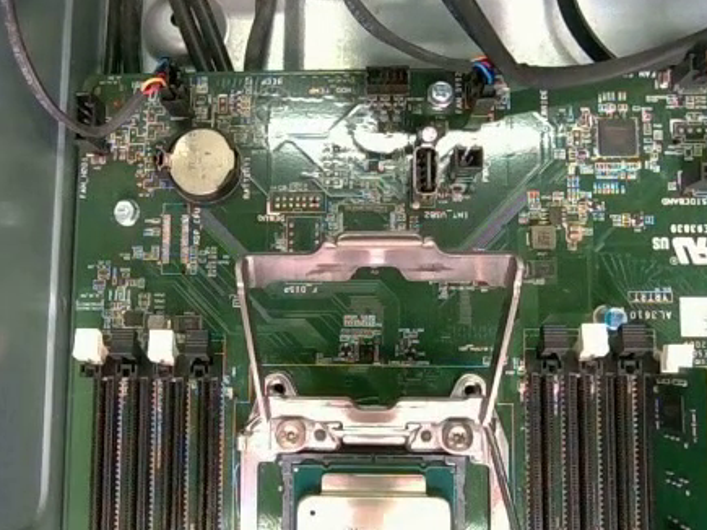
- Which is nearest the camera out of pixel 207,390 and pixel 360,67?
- pixel 207,390
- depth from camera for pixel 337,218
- approx. 192 millimetres
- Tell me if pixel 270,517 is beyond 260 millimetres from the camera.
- no
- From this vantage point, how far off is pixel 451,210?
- approx. 191 millimetres
